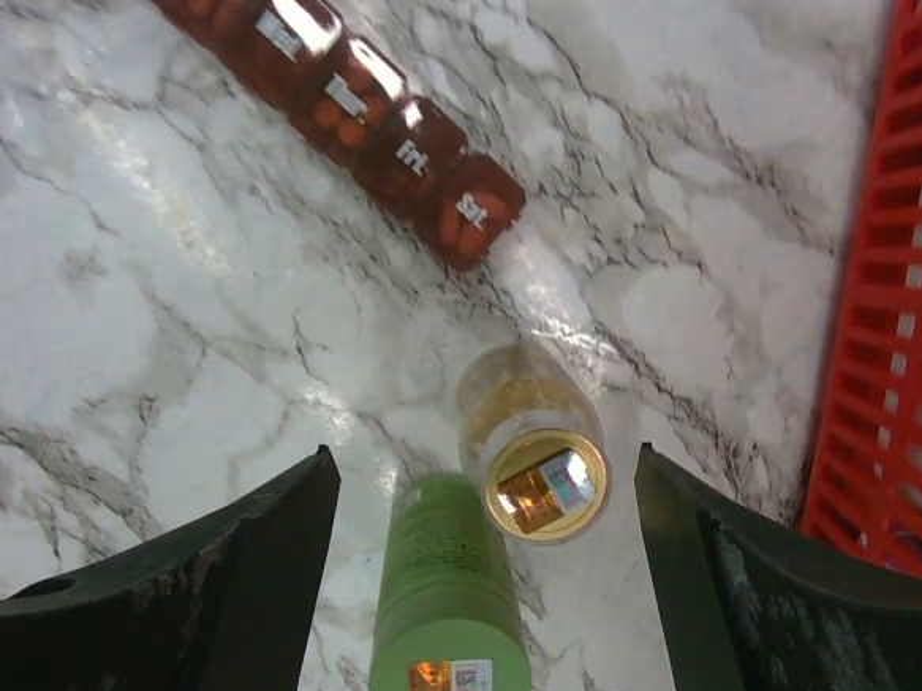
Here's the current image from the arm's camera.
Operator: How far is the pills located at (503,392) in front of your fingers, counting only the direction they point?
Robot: 5.1cm
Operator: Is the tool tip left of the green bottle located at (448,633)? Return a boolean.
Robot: false
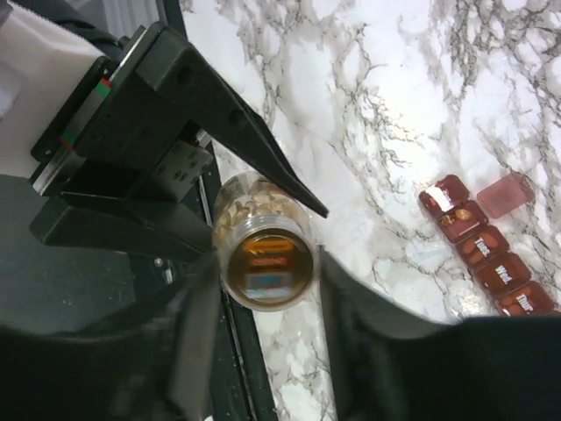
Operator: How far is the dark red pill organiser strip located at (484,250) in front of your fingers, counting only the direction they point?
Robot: 9.0cm
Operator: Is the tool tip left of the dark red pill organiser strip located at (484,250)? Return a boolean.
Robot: true
